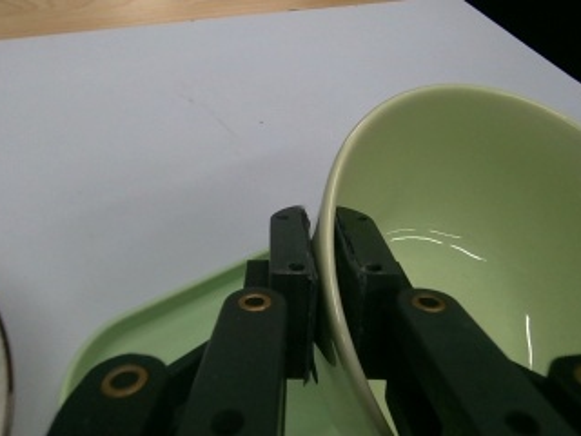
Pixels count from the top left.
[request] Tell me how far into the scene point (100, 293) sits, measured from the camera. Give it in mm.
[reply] I'd say 181 millimetres.
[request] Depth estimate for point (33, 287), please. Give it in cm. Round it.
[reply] Depth: 17 centimetres.
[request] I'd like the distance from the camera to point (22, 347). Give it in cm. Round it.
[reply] Looks like 16 centimetres.
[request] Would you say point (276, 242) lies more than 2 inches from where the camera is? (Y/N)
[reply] Y
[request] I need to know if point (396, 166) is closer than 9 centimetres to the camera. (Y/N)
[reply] N
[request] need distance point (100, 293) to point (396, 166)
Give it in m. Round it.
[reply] Straight line: 0.14 metres.
